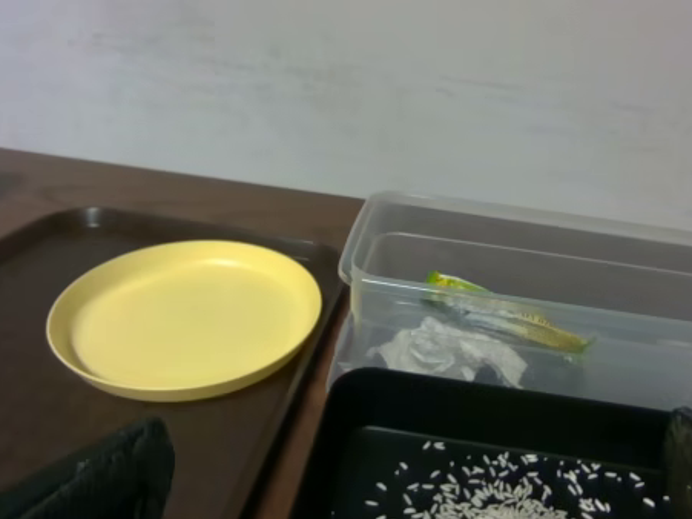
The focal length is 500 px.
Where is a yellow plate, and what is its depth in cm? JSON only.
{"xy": [184, 320], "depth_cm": 37.6}
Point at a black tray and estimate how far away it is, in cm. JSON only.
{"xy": [14, 413], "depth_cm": 29.0}
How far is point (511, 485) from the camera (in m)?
0.284
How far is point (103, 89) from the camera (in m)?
0.580
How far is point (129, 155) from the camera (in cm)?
61.9
